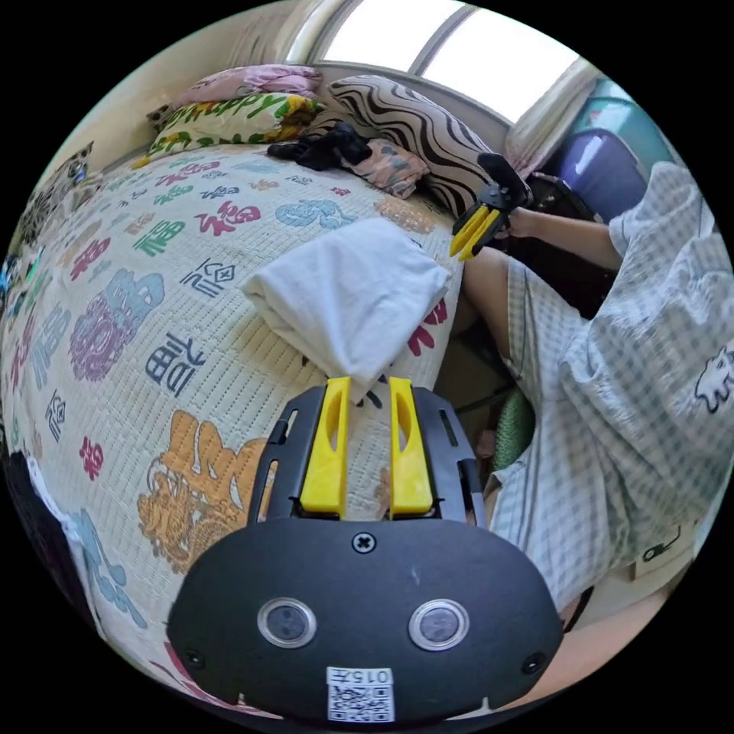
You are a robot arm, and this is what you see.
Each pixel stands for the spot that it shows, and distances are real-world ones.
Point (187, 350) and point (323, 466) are 20.4 cm apart.
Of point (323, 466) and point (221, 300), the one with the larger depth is point (221, 300).
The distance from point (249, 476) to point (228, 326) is 15.3 cm.
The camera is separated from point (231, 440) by 16.1 cm.
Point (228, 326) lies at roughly 19.6 cm from the camera.
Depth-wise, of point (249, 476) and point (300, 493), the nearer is point (300, 493).
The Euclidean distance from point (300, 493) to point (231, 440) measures 14.0 cm.
